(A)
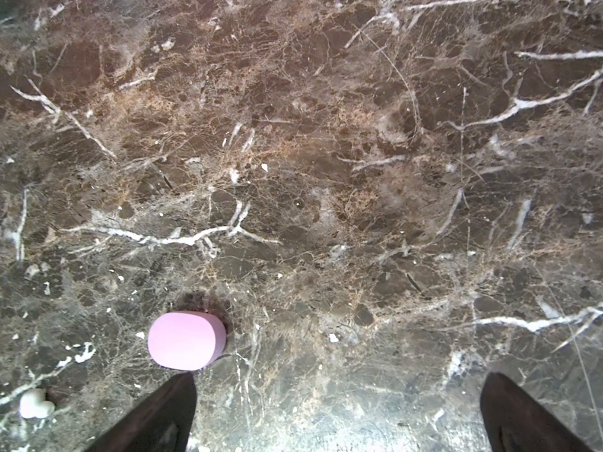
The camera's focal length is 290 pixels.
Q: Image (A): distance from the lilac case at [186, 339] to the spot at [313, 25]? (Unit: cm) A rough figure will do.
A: Around 30 cm.
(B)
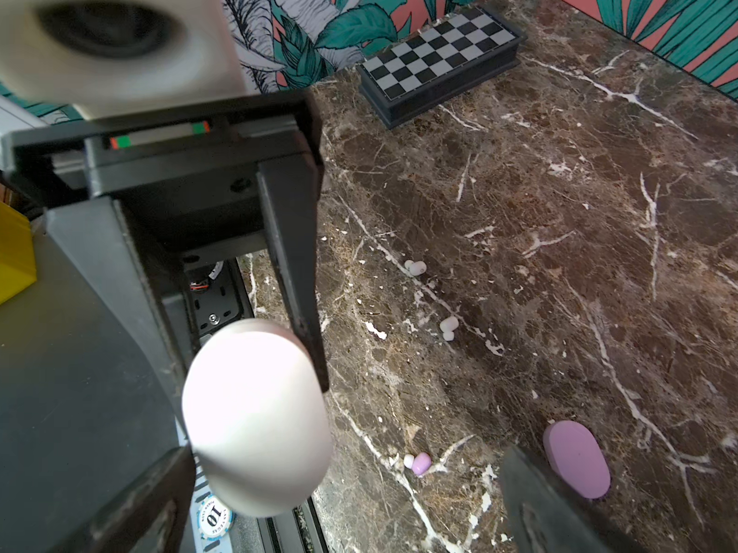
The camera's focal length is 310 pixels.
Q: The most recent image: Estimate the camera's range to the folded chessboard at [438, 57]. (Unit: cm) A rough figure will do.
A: Its depth is about 53 cm.
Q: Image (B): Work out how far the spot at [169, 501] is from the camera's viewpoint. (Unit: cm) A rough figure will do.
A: About 8 cm from the camera.
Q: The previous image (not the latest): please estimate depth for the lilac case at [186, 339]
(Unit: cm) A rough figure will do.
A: Close to 25 cm.
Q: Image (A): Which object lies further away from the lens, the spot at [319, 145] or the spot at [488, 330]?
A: Farther: the spot at [319, 145]
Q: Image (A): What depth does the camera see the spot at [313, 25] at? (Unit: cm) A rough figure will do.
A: I'd say 29 cm.
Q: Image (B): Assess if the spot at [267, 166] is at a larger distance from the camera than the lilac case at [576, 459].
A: No
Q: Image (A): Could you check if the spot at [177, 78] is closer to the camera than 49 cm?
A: Yes
